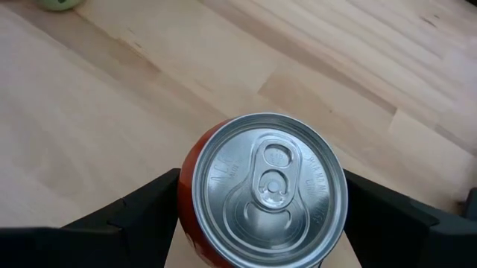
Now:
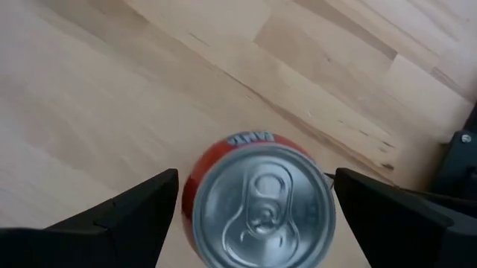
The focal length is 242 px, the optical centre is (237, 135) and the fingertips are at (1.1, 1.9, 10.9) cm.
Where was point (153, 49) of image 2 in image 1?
[161, 94]
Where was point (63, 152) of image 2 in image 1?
[54, 181]
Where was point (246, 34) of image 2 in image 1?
[250, 85]
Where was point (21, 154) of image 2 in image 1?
[10, 181]
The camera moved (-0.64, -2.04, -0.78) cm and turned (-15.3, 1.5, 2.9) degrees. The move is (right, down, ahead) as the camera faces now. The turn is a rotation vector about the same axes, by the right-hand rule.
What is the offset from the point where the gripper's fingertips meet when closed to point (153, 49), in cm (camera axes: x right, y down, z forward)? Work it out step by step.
Match in image 1: (161, 94)
Lens distortion: small
Without the rotation = (161, 94) rotated by (15.3, -1.5, -2.9) degrees = (143, 27)
Shift in y = 27 - 49 = -22 px
Pixels from centre = 27 - 135 = -108 px
Depth = (focal length × move down - pixels from centre × move ahead) / shift = (242 × (-2.04) - (-108) × (-0.78)) / (-22) = (-493.68 - 84.24) / (-22) = -577.92 / (-22) = 26.3 cm
Right of the camera ≈ -9.2 cm
Down from the camera ≈ -9.5 cm
From the fingertips = (right, down, depth) - fingertips = (-9.2, -9.5, 26.3) - (1.1, 1.9, 10.9) = (-10.3, -11.4, 15.4) cm
Between the fingers? no
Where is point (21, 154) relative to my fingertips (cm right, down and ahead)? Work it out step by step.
Match in image 1: (10, 181)
Lens distortion: small
Without the rotation = (10, 181) rotated by (15.3, -1.5, -2.9) degrees = (4, 128)
Shift in y = 128 - 154 = -26 px
Pixels from centre = 128 - 135 = -7 px
Depth = (focal length × move down - pixels from centre × move ahead) / shift = (242 × (-2.04) - (-7) × (-0.78)) / (-26) = (-493.68 - 5.46) / (-26) = -499.14 / (-26) = 19.2 cm
Right of the camera ≈ -17.4 cm
Down from the camera ≈ 1.5 cm
From the fingertips = (right, down, depth) - fingertips = (-17.4, 1.5, 19.2) - (1.1, 1.9, 10.9) = (-18.5, -0.4, 8.3) cm
Between the fingers? no
